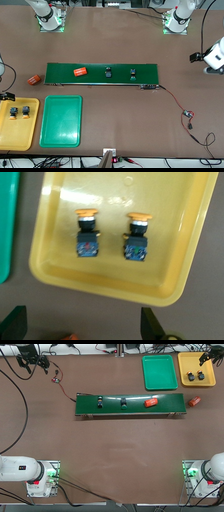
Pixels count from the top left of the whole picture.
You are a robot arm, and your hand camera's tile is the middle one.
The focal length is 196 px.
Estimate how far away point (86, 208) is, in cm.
33.8
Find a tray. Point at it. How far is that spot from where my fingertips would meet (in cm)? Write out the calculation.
Where the fingertips would meet: pixel (85, 312), depth ~ 16.4 cm
Tray: pixel (198, 220), depth ~ 31.9 cm
Ahead = object depth - fingertip depth = 31.9 - 16.4 = 15.5 cm
Right of the fingertips ~ 17.5 cm
Down from the fingertips ~ -9.4 cm
Distance = sqrt(ahead**2 + right**2 + down**2) = sqrt(15.5**2 + 17.5**2 + (-9.4)**2) = 25.2 cm
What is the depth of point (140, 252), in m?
0.324
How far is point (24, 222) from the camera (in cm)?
33.9
